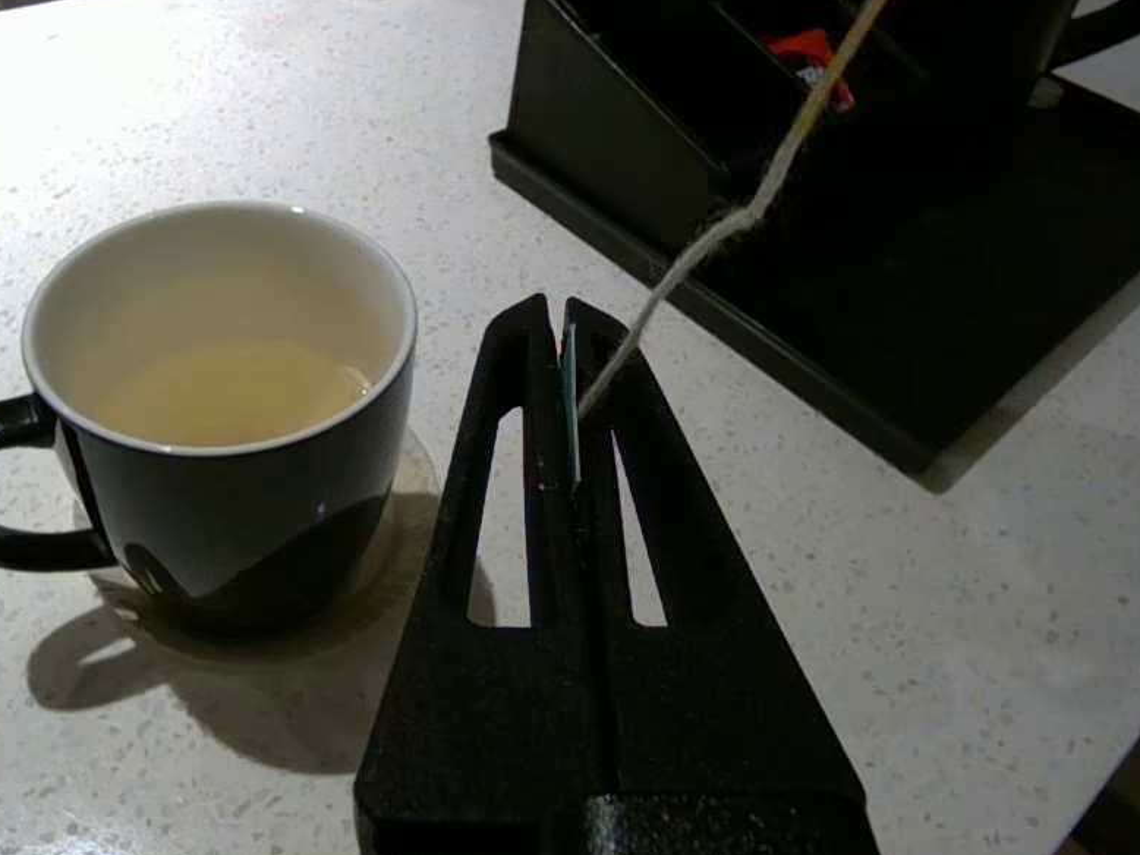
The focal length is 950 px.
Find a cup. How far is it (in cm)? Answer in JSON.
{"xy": [235, 522], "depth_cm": 21.8}
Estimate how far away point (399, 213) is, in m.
0.428
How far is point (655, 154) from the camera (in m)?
0.372
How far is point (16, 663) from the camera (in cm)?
25.6
